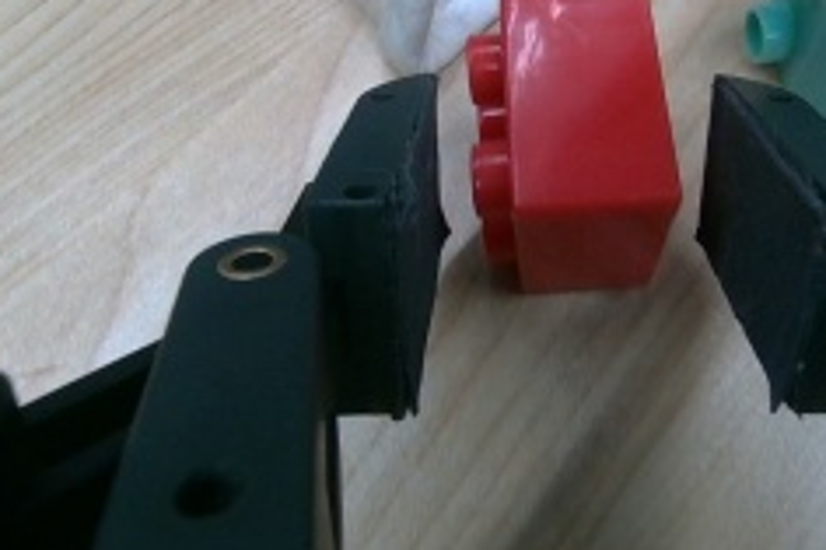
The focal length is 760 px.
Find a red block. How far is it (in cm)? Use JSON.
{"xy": [575, 190], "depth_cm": 8.4}
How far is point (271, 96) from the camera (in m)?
0.128
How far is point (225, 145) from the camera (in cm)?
12.4
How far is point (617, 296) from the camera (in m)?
0.111
